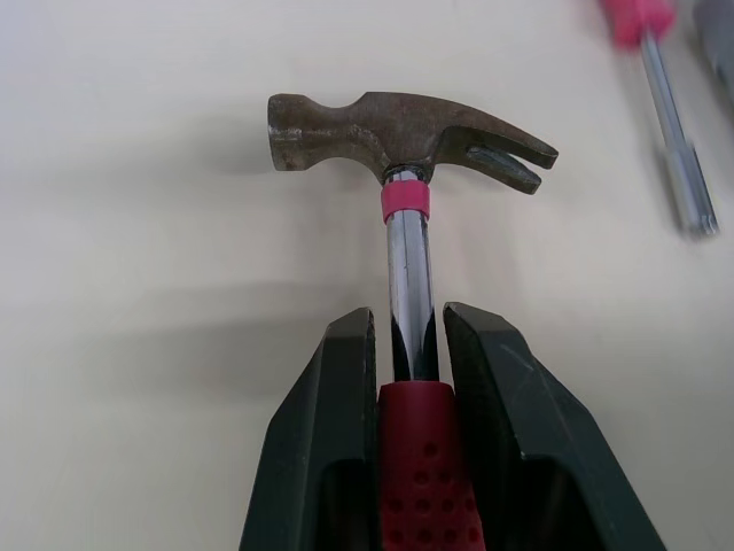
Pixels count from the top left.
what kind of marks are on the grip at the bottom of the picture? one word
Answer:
dots
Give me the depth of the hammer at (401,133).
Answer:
11.2 cm
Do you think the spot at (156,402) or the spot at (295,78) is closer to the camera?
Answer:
the spot at (156,402)
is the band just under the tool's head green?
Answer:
no, it's pinkish red
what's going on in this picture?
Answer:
a dark two-fingered gripper is positioned around the handle of a claw hammer on a pale surface, with part of another tool at the upper right.
